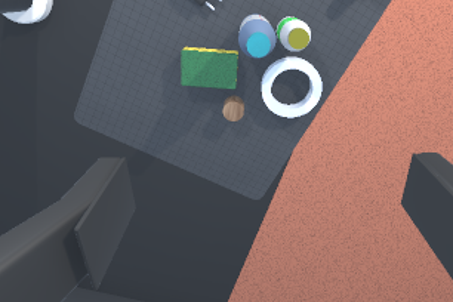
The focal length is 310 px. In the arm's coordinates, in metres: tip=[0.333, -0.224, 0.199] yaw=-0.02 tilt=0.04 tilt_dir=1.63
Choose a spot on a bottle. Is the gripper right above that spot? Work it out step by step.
Bottle: pixel (256, 40)
Where the gripper would land: (252, 47)
Error right in the image: about 0.005 m
Error up in the image: about 0.008 m
Image right, in the arm's axes = (cos(yaw), sin(yaw)) = (cos(-0.02), sin(-0.02)) = (1.000, -0.020)
Image up, in the arm's axes = (-sin(yaw), cos(yaw)) = (0.020, 1.000)
Move = error right * image right + error up * image up = 0.005 * (1.000, -0.020) + 0.008 * (0.020, 1.000) = (0.005, 0.008) m
Target = tip + move = (0.333, -0.224) + (0.005, 0.008) = (0.338, -0.216) m
Length of the move = sqrt(0.005^2 + 0.008^2) = 0.009 m
Lined up (within 0.02 m)? 0.009 < 0.02, so yes
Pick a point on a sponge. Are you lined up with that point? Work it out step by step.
Sponge: pixel (209, 67)
Where the gripper would land: (252, 47)
Error right in the image: about -0.072 m
Error up in the image: about -0.055 m
Image right, in the arm's axes = (cos(yaw), sin(yaw)) = (cos(-0.02), sin(-0.02)) = (1.000, -0.020)
Image up, in the arm's axes = (-sin(yaw), cos(yaw)) = (0.020, 1.000)
Move = error right * image right + error up * image up = -0.072 * (1.000, -0.020) + (-0.055) * (0.020, 1.000) = (-0.073, -0.054) m
Target = tip + move = (0.333, -0.224) + (-0.073, -0.054) = (0.260, -0.278) m
Length of the move = sqrt((-0.073)^2 + (-0.054)^2) = 0.091 m
Lined up (within 0.02 m)? 0.091 >= 0.02, so no
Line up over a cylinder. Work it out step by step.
Cylinder: pixel (233, 108)
Where the gripper would land: (252, 47)
Error right in the image: about -0.033 m
Error up in the image: about -0.132 m
Image right, in the arm's axes = (cos(yaw), sin(yaw)) = (cos(-0.02), sin(-0.02)) = (1.000, -0.020)
Image up, in the arm's axes = (-sin(yaw), cos(yaw)) = (0.020, 1.000)
Move = error right * image right + error up * image up = -0.033 * (1.000, -0.020) + (-0.132) * (0.020, 1.000) = (-0.036, -0.131) m
Target = tip + move = (0.333, -0.224) + (-0.036, -0.131) = (0.297, -0.355) m
Length of the move = sqrt((-0.036)^2 + (-0.131)^2) = 0.136 m
Already lined up (within 0.02 m)? 0.136 >= 0.02, so no
